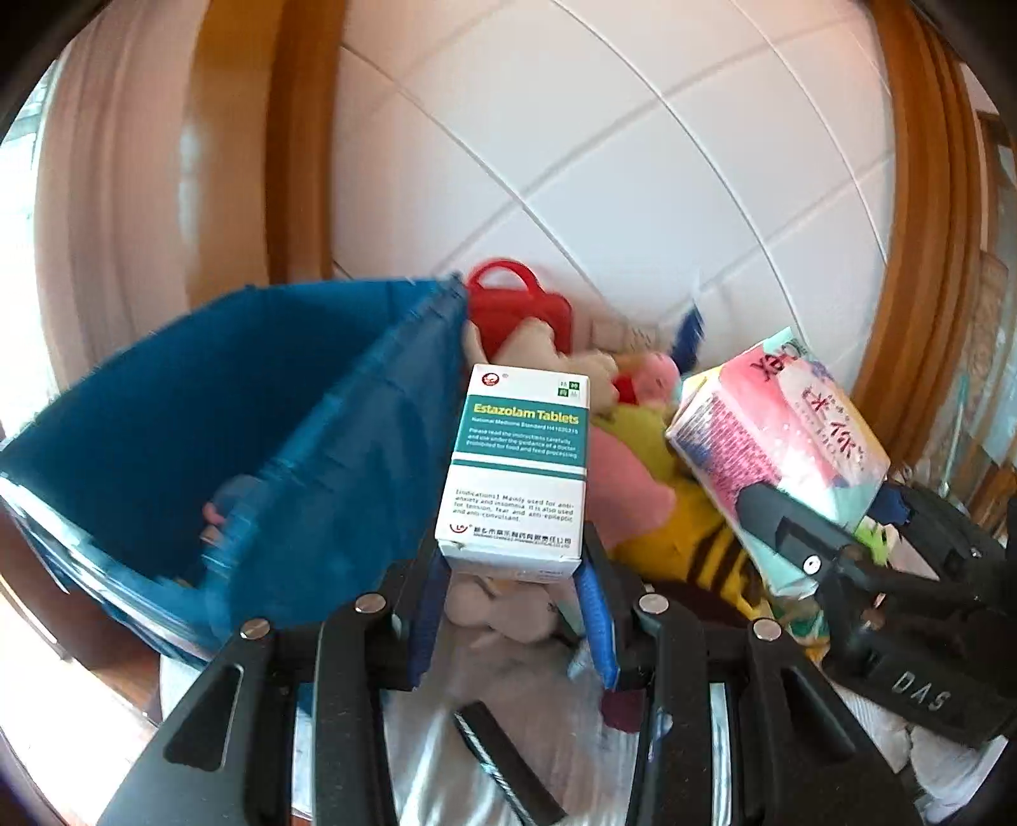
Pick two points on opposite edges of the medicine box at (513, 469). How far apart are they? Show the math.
Actual size ≈ 3.6 cm
Endpoints: (450, 461), (586, 480)
Size in the image = sqrt((586 - 450)^2 + (480 - 461)^2) = 137 px
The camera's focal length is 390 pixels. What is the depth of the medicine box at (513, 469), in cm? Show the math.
Depth = focal length * actual size / size in the image = 390 * 3.6 / 137 = 10.2 cm
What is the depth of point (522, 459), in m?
0.101
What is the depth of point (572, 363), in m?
0.523
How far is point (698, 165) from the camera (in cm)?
65.5
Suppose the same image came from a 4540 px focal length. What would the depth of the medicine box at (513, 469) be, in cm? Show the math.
Depth = focal length * actual size / size in the image = 4540 * 3.6 / 137 = 119.3 cm
